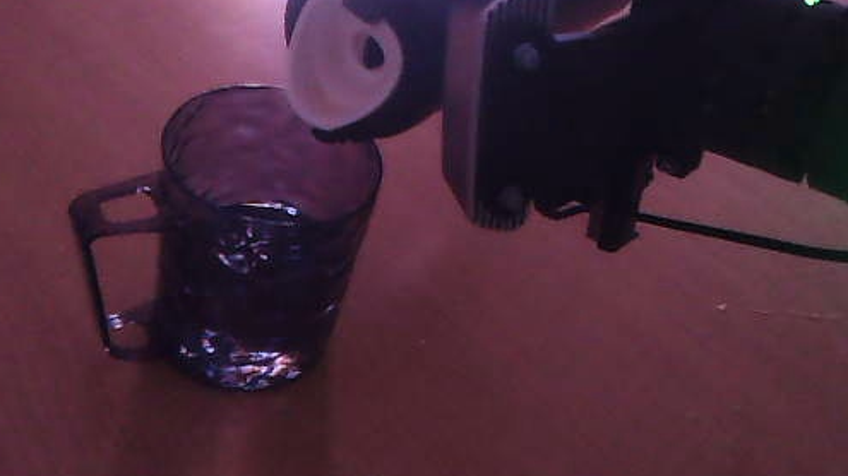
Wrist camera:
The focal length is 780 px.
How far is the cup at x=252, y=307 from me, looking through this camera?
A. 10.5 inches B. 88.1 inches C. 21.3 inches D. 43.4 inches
A
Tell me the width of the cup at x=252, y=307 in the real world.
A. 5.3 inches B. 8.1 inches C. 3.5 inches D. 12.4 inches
C
